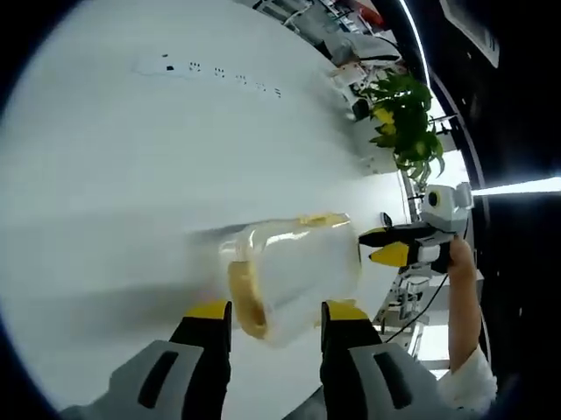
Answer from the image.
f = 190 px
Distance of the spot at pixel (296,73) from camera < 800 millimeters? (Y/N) Y
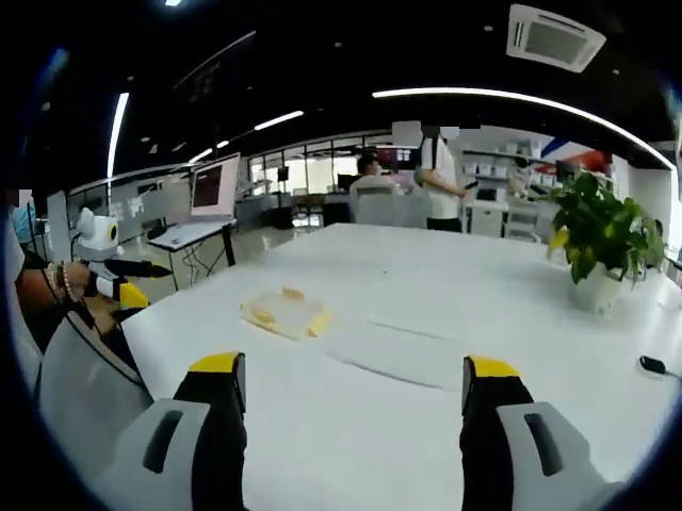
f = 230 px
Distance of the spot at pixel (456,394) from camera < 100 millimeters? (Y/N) N
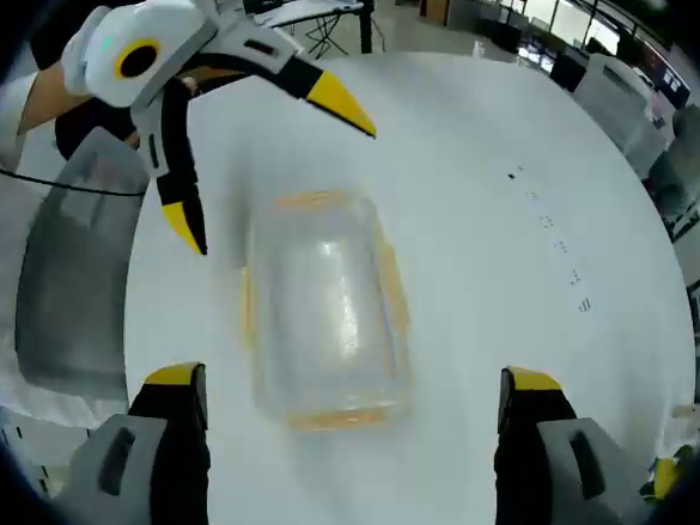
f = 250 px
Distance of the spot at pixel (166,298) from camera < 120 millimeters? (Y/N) N
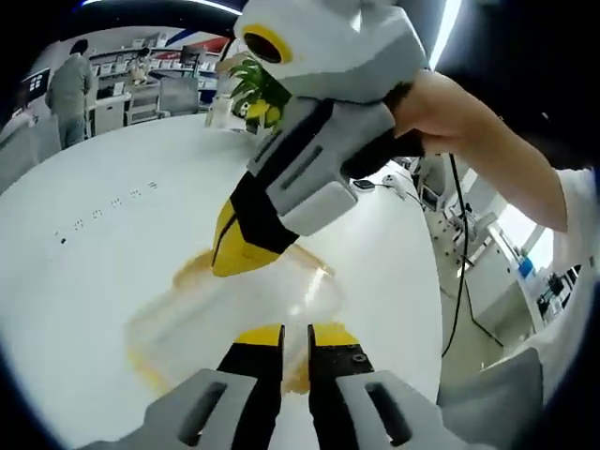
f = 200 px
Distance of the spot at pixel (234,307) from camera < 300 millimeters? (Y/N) Y
